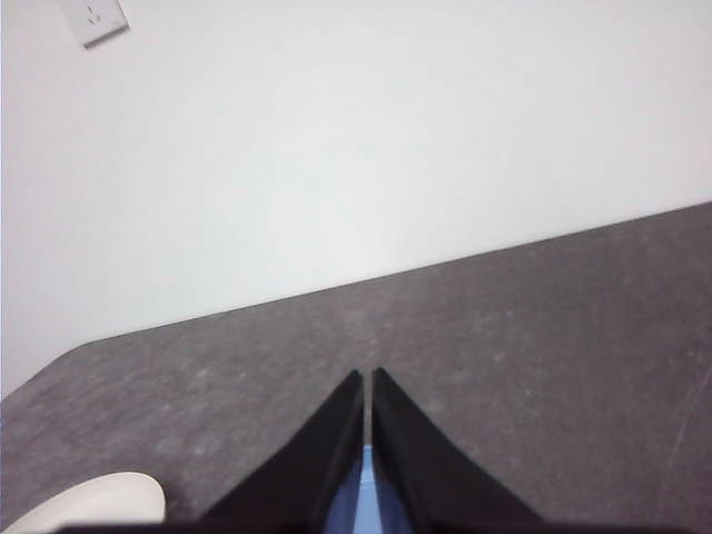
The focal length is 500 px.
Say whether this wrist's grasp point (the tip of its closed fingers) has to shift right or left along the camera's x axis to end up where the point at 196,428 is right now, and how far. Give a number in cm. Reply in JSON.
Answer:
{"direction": "left", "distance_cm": 19.4}

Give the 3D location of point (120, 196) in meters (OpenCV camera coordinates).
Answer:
(-0.403, -0.114, 0.832)

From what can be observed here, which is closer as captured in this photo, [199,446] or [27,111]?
[199,446]

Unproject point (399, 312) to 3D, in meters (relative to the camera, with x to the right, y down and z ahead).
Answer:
(0.048, 0.063, 0.681)

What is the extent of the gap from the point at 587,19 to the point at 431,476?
0.689 meters

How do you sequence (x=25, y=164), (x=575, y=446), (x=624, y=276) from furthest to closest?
(x=25, y=164) → (x=624, y=276) → (x=575, y=446)

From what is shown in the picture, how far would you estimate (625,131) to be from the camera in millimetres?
669

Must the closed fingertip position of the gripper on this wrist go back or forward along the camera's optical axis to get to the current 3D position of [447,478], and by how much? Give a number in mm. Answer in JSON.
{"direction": "back", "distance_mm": 48}

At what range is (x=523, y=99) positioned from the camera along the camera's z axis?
0.670 metres

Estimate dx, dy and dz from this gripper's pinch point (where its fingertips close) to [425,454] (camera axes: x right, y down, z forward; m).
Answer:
(0.009, 0.001, -0.041)

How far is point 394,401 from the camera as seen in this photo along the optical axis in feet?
0.336

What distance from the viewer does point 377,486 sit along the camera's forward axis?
0.374 ft

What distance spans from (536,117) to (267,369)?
0.491 meters

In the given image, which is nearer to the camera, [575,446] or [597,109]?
[575,446]

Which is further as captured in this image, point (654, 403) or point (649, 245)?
point (649, 245)

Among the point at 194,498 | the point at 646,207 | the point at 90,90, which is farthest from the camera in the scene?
the point at 90,90

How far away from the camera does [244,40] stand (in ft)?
2.284

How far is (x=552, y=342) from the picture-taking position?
513mm

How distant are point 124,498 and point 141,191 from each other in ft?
1.654

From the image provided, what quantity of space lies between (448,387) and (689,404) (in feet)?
0.656

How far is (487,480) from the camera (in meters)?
0.076

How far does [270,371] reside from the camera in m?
0.646

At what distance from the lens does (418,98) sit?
0.691m

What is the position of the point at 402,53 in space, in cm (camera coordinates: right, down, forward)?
(5.0, -28.1, 66.9)

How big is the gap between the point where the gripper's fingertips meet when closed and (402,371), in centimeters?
43.8

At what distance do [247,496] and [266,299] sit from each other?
82.1 cm

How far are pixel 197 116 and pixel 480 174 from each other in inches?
16.84
